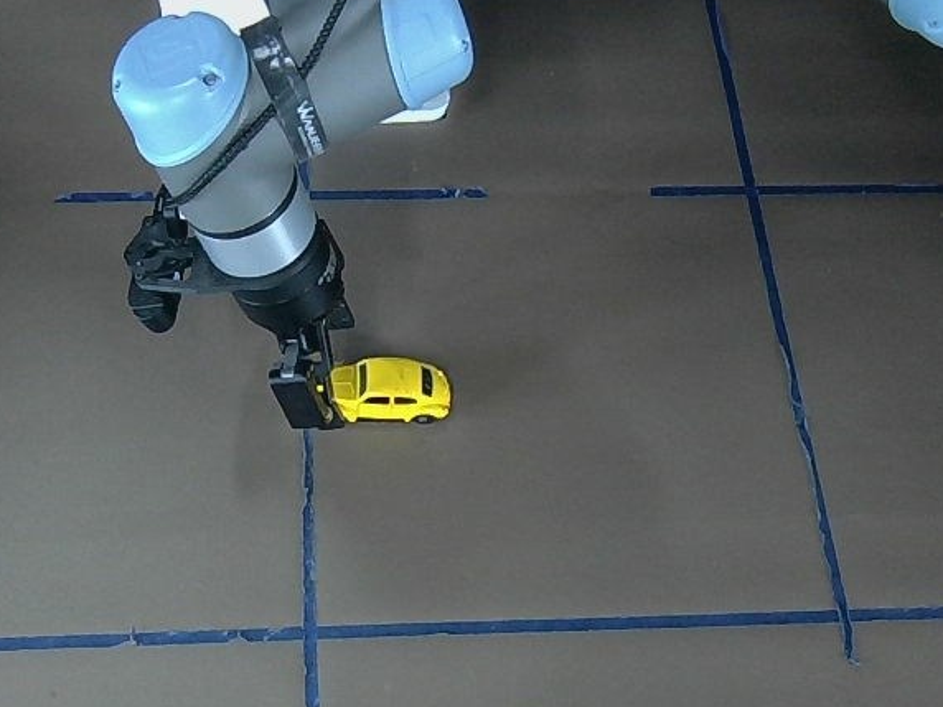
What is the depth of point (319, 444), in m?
0.89
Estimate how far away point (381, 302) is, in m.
0.95
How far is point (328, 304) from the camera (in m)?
0.78
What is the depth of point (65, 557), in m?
0.85
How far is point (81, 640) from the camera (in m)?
0.82
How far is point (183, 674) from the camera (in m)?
0.82
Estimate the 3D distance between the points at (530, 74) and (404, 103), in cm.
46.2
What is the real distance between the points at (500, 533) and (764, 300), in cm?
32.2
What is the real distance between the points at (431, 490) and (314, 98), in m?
0.34
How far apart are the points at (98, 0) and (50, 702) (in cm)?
67.2
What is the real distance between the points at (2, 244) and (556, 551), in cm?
53.0
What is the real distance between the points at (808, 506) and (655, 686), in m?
0.20
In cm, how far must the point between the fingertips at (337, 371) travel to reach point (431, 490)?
11.9
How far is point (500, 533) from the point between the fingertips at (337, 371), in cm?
17.9
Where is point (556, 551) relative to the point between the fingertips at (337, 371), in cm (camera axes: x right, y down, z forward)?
16.9, 14.0, -2.0
